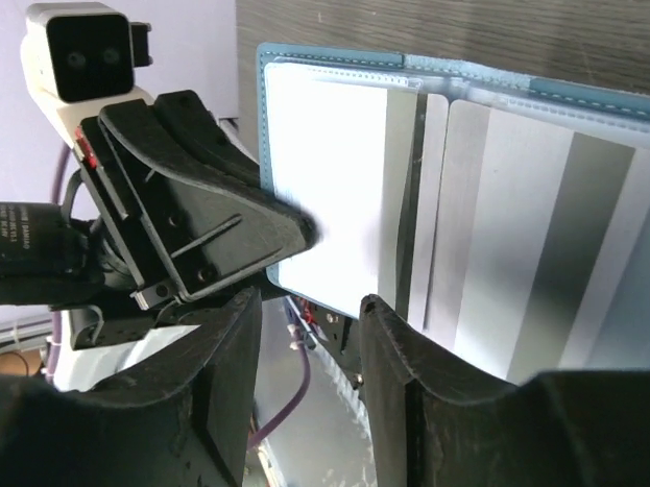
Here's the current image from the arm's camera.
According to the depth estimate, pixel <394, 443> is 0.08 m from the camera.
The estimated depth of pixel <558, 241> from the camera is 0.12 m.
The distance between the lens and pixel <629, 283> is 0.11 m.
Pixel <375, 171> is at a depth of 0.15 m.
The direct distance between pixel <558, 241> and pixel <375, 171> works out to 0.06 m.
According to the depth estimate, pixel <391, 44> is 0.26 m from the camera.
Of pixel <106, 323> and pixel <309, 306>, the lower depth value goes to pixel <106, 323>.
